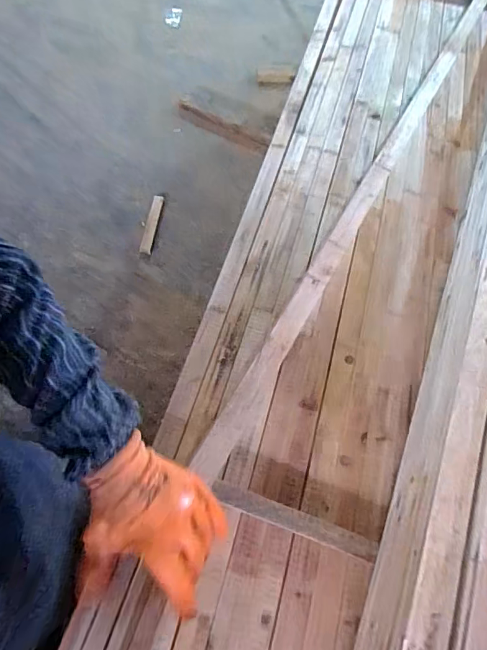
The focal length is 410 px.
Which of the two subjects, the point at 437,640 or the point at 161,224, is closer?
the point at 437,640

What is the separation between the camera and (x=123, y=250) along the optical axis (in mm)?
1554

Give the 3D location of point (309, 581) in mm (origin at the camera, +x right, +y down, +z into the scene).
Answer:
(90, 359, 609)

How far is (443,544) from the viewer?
485 mm

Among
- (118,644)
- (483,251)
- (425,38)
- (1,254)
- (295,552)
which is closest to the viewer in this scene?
(1,254)

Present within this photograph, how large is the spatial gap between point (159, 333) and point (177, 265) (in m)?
0.304

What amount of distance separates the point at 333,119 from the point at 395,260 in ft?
1.426

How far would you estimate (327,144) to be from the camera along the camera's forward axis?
38.95 inches

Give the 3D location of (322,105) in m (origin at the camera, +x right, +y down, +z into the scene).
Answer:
(0.211, -0.591, 1.065)

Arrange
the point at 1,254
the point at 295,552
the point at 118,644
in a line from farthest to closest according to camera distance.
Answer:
the point at 295,552
the point at 118,644
the point at 1,254

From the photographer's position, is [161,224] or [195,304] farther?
[161,224]

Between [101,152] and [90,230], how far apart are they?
0.520m

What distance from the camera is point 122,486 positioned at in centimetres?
38.6

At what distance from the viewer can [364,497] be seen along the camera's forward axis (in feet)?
2.171

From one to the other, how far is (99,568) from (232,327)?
0.447 m

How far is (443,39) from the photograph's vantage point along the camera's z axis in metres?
1.239

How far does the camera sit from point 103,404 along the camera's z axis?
0.394m

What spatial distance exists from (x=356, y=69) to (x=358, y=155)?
0.354m

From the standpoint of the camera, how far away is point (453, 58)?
3.446 feet

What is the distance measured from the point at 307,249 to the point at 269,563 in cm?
55.7

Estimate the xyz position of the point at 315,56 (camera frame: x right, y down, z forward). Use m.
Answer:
(0.207, -0.776, 1.132)

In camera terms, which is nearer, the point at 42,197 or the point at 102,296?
the point at 102,296

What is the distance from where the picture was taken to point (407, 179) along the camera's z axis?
0.929 m
